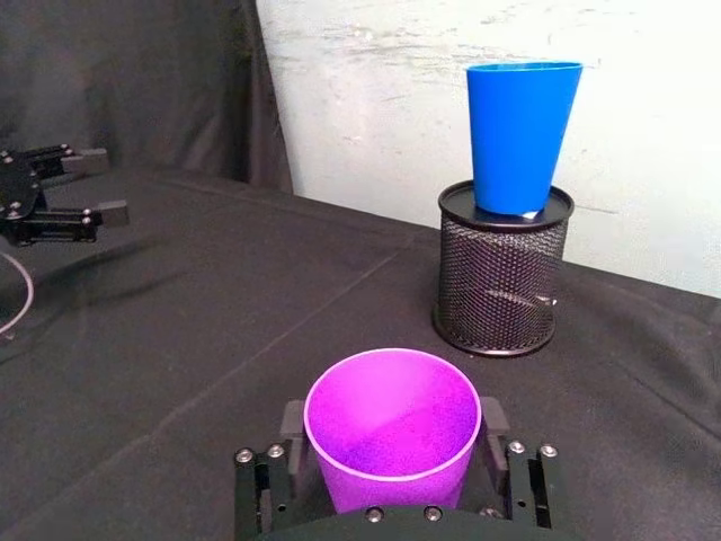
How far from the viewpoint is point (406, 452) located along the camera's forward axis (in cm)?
17.3

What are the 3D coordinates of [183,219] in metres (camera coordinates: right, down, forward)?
(-0.223, -0.066, 0.558)

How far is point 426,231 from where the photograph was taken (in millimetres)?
485

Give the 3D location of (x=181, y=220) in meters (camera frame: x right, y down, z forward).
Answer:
(-0.225, -0.064, 0.559)

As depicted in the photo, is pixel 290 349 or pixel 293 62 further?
pixel 293 62

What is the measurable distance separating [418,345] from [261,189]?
1.342ft

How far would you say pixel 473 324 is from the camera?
0.297 metres

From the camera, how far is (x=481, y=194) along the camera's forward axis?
278 mm

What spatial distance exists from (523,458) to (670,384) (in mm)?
195

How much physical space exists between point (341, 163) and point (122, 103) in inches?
16.08

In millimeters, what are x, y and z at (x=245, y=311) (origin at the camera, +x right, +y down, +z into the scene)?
(-96, 34, 370)

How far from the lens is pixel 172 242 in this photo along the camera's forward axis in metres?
0.497

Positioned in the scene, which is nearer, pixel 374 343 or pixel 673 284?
pixel 374 343

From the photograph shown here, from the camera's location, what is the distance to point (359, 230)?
1.640 ft

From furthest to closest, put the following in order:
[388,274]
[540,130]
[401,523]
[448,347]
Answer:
[388,274] > [448,347] > [540,130] > [401,523]

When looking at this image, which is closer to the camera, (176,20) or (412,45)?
(412,45)

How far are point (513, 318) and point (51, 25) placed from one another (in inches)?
30.73

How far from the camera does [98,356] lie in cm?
32.8

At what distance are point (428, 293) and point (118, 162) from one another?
667mm

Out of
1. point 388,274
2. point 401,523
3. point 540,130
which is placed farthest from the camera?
point 388,274

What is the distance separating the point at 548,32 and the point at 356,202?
1.553 ft

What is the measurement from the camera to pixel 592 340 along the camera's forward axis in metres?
0.309

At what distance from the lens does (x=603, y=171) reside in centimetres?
60.0
